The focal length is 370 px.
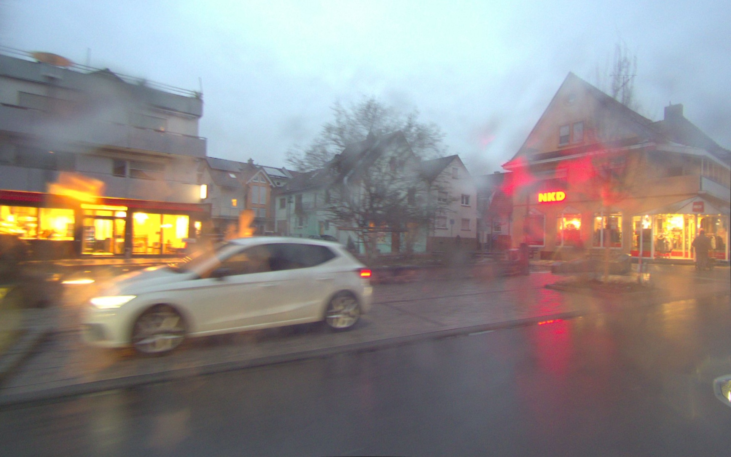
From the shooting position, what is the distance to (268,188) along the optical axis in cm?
4723

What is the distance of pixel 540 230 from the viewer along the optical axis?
93.7 feet

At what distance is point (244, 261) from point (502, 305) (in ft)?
18.4

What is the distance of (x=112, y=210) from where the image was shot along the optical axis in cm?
2207

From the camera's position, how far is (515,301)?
855 centimetres

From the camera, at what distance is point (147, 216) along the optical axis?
2782cm

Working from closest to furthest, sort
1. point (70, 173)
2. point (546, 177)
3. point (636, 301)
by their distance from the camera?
point (636, 301)
point (70, 173)
point (546, 177)

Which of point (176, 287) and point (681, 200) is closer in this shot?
point (176, 287)

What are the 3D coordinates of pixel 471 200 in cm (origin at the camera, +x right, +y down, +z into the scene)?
(1166, -336, 4213)

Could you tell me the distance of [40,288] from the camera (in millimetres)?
7018

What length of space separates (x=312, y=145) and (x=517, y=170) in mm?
22183

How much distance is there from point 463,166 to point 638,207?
63.2ft

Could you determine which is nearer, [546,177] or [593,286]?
[593,286]

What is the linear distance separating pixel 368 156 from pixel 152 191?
593 inches

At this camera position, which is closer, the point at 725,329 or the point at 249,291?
the point at 249,291

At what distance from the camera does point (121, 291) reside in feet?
14.9

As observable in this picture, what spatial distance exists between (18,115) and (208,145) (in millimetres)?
8846

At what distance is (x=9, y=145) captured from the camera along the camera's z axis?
767 inches

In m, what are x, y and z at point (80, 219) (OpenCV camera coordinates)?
(-16.34, -0.64, 21.25)

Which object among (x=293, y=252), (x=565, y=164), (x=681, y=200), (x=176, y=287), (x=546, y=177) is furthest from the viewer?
(x=546, y=177)

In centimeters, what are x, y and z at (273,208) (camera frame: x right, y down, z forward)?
(-1222, -283, 4816)

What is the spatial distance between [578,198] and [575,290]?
19.0 m

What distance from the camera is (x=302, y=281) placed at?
557 cm
